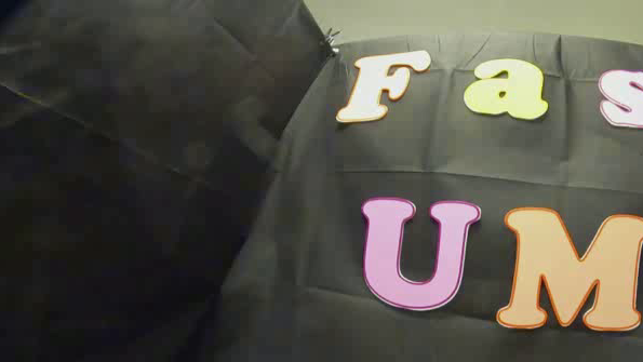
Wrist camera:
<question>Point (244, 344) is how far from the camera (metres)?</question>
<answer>0.854 metres.</answer>
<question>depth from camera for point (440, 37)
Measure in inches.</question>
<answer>41.3 inches.</answer>
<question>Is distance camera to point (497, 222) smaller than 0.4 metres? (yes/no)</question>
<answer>No.</answer>
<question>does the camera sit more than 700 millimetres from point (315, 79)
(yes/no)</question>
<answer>Yes.</answer>
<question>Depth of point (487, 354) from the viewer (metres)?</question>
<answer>0.574 metres.</answer>
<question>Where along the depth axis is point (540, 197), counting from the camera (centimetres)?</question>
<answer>65.5 centimetres.</answer>
